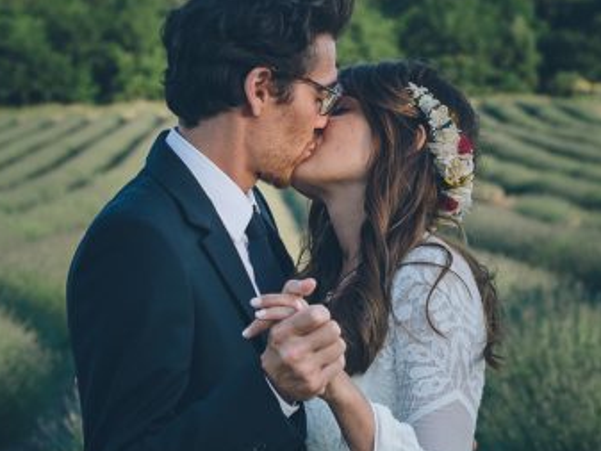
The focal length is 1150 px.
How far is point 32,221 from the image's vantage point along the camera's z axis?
45.9 feet

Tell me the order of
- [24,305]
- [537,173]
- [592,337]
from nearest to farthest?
1. [592,337]
2. [24,305]
3. [537,173]

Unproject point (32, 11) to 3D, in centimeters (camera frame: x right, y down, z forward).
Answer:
(-1586, -1269, 6774)

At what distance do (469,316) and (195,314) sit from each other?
50cm

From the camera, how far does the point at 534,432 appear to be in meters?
4.65

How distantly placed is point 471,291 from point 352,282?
21 cm

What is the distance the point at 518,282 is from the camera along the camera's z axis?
7.79 meters

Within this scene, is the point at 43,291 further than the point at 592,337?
Yes

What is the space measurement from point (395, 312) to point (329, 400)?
36 cm

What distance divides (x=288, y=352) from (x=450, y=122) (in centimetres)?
83

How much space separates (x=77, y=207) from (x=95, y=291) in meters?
14.5

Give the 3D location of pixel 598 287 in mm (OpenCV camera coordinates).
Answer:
(2421, 506, 9356)

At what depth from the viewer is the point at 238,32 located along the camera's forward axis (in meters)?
1.80

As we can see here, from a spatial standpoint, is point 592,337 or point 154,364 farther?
point 592,337

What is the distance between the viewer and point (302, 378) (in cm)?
146

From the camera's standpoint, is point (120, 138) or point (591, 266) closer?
point (591, 266)

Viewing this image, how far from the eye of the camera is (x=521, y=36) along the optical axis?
6853 centimetres

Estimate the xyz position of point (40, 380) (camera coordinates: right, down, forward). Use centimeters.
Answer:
(-151, 90, 670)

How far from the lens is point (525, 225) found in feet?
41.1

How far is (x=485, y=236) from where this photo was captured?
478 inches

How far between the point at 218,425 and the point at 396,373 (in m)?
0.46

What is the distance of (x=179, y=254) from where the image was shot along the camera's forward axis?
1684 mm

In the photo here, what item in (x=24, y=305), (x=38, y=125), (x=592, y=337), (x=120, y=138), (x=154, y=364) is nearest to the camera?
(x=154, y=364)
